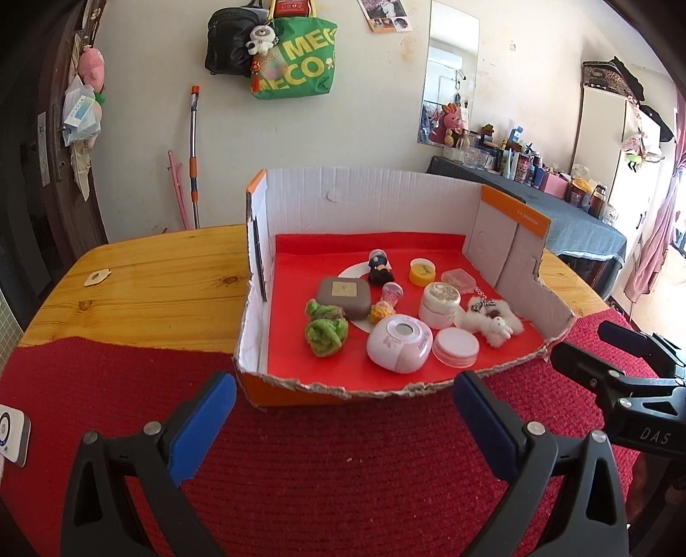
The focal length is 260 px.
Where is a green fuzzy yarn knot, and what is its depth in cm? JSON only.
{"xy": [327, 327], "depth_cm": 18.0}
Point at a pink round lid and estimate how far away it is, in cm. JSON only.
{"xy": [455, 347], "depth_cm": 19.1}
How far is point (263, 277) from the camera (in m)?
0.235
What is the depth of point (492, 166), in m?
1.065
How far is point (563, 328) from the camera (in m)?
0.181
